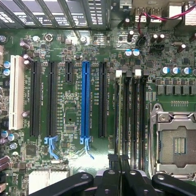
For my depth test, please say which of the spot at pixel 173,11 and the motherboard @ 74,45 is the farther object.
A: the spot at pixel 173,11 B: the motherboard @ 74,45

B

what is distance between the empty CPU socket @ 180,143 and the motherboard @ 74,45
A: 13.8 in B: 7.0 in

B

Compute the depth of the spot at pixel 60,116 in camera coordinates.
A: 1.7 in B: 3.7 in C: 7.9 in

C

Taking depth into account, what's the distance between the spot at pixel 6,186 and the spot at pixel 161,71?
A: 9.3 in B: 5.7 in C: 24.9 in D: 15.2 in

A

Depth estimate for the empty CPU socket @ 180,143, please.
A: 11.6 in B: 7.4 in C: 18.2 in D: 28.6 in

B

